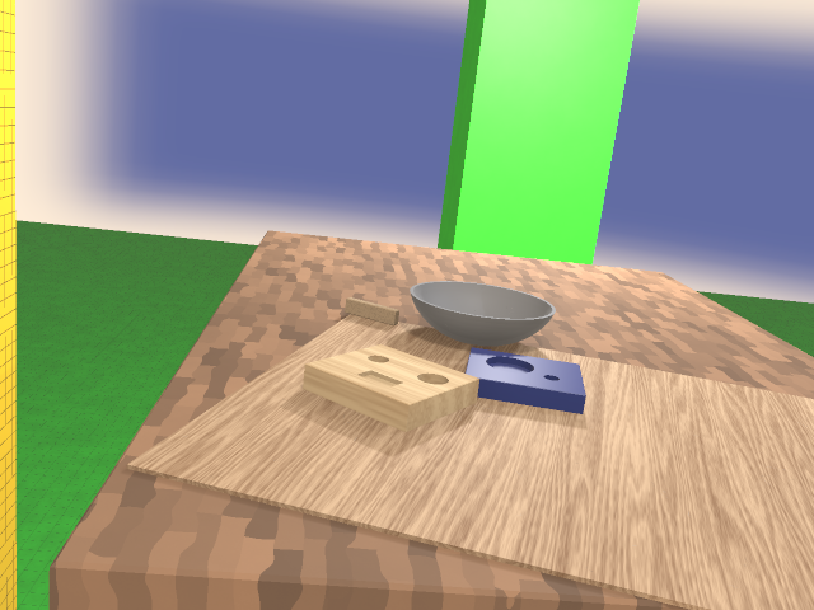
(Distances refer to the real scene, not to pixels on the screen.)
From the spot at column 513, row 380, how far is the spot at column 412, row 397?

0.10 m

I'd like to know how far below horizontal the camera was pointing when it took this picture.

14 degrees

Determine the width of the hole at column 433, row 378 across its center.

0.02 m

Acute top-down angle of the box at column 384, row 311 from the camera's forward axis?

63 degrees

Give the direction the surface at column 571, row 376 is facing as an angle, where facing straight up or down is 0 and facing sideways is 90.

0 degrees

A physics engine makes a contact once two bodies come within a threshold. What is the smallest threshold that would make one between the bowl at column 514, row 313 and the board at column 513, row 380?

0.03 m

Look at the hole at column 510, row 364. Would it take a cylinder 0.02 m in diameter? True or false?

True

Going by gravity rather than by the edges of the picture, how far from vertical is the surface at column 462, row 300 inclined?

39 degrees

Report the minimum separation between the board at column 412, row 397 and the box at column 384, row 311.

0.12 m

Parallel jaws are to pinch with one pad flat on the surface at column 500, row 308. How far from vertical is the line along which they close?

48 degrees

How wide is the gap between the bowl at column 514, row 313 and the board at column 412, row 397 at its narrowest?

0.08 m

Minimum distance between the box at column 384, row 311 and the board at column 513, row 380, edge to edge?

0.11 m

